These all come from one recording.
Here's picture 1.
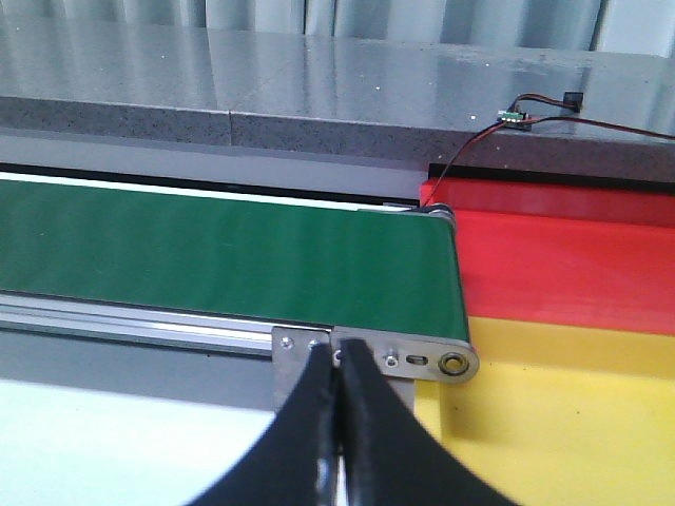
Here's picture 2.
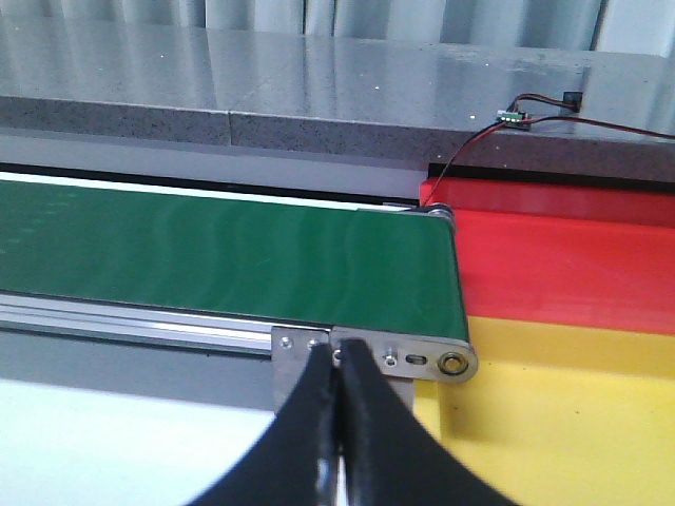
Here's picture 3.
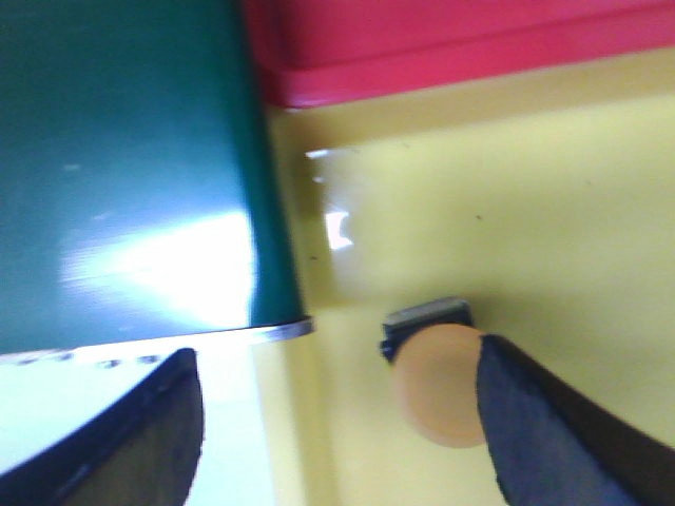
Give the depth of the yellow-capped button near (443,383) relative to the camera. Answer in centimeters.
15.9 centimetres
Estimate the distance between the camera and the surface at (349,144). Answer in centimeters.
23.6 centimetres
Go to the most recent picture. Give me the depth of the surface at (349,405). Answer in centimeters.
24.1 centimetres
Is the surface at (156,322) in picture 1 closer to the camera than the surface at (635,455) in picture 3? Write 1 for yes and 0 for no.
0
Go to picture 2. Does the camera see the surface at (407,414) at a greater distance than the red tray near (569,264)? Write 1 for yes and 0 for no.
0
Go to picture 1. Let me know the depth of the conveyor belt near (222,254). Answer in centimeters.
35.3 centimetres
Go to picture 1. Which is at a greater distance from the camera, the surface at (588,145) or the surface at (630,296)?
the surface at (588,145)
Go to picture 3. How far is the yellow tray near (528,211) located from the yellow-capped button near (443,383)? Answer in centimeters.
10.7 centimetres
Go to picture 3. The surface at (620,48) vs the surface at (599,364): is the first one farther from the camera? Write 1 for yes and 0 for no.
0
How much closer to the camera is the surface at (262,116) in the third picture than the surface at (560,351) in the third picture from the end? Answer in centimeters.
19.1 centimetres
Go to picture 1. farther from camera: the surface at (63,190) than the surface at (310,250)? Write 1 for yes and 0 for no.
1
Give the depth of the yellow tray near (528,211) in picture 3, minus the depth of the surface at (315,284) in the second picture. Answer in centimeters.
-9.2 centimetres
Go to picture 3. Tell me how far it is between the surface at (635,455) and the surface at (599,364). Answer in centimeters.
18.2 centimetres
